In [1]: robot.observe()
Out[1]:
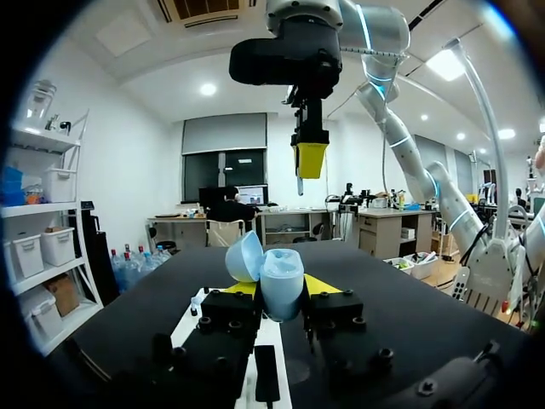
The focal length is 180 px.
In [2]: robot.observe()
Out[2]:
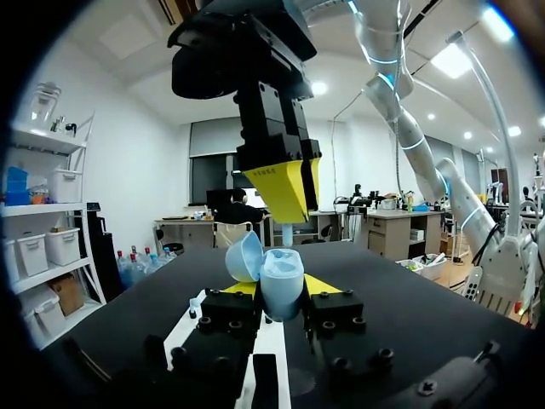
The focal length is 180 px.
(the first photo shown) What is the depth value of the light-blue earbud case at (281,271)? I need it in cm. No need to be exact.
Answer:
Its depth is about 10 centimetres.
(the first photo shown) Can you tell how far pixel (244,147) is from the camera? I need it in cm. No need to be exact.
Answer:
About 294 centimetres from the camera.
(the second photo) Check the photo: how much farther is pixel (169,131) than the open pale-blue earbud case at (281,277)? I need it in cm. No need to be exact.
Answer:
238 centimetres.
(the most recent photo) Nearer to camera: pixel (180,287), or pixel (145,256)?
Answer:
Pretty sure it's pixel (180,287).
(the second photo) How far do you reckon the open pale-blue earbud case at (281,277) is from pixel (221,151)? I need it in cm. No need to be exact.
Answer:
They're about 322 centimetres apart.
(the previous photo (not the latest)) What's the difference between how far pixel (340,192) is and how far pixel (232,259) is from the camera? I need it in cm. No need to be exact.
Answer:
Just about 286 centimetres.
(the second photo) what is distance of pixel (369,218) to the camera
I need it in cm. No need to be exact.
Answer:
Its depth is about 191 centimetres.
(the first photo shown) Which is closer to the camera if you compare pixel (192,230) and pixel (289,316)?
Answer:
Should be pixel (289,316).
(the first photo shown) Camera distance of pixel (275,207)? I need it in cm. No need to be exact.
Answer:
Estimated at 248 centimetres.
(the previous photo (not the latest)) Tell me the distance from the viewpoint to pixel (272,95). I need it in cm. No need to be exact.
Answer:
Approximately 226 centimetres.
